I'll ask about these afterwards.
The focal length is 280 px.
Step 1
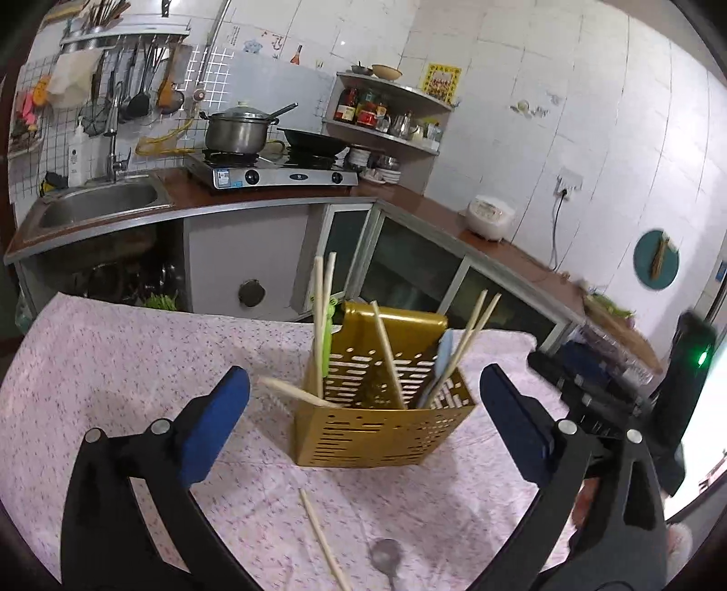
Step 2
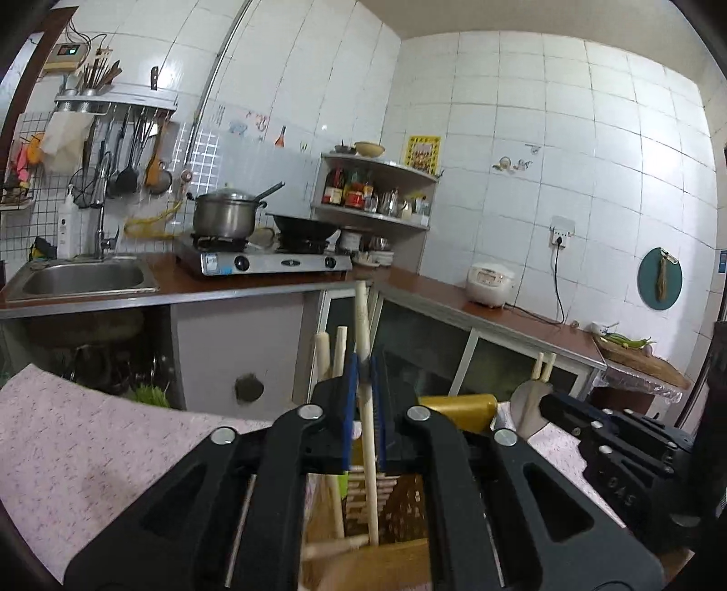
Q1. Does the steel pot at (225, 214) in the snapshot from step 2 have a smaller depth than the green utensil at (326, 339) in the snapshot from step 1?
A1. nope

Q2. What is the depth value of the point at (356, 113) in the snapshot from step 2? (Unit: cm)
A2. approximately 167.6 centimeters

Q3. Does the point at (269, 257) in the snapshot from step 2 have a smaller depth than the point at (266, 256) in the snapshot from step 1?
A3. yep

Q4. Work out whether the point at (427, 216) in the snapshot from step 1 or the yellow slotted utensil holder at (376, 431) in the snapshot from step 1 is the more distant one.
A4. the point at (427, 216) in the snapshot from step 1

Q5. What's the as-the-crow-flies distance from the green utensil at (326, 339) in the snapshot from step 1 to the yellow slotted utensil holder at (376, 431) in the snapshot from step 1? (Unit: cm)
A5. approximately 9.4 centimeters

